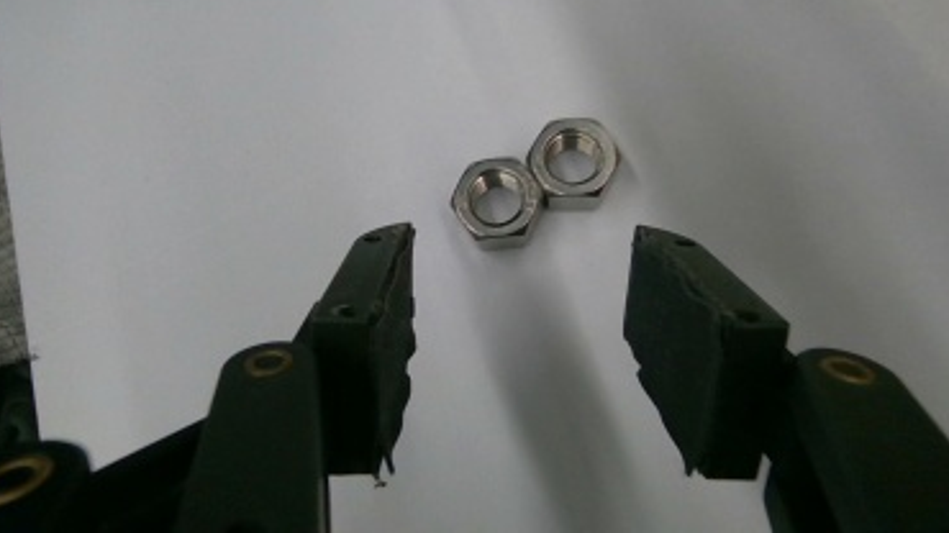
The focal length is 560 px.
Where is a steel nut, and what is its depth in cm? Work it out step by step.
Location: (501, 172)
Edges: (452, 202), (542, 202)
Size in the image = 542 − 452 = 90 px
Real size ≈ 2.3 cm
Distance = focal length × real size ÷ size in the image = 560 × 2.3 ÷ 90 = 14.3 cm
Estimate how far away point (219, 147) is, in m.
0.170
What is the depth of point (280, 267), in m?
0.156
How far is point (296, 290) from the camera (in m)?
0.153
